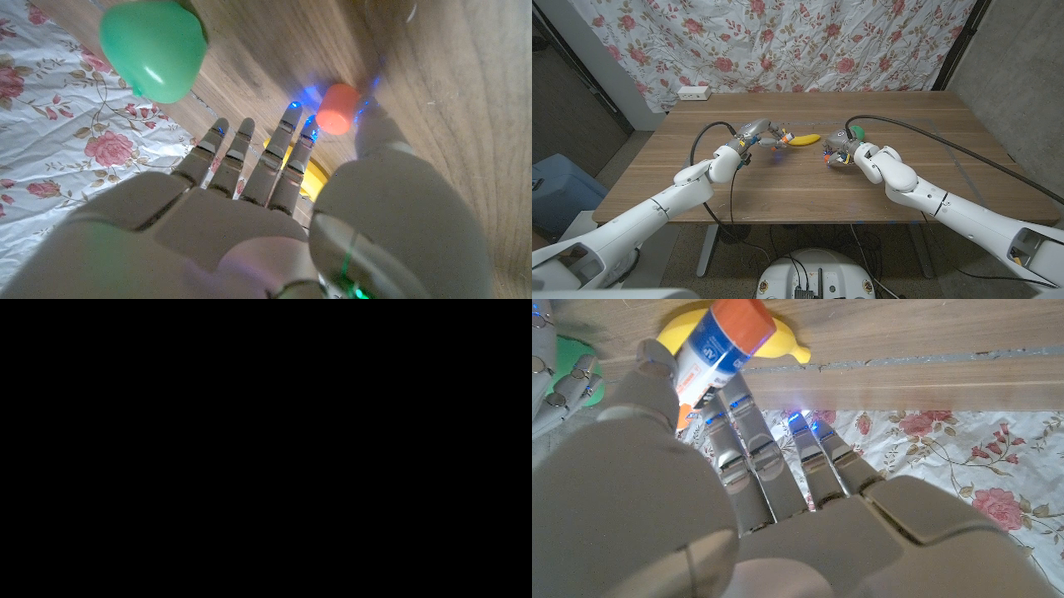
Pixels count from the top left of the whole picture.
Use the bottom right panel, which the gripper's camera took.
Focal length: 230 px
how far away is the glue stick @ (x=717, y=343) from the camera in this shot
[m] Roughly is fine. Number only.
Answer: 0.11
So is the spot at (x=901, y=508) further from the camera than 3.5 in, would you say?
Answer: no
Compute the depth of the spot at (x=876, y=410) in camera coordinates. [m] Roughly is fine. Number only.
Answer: 0.53
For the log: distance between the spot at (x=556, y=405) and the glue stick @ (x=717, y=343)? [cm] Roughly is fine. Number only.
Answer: 22
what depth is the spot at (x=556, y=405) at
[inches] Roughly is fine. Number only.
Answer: 8
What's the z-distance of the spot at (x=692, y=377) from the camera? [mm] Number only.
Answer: 115
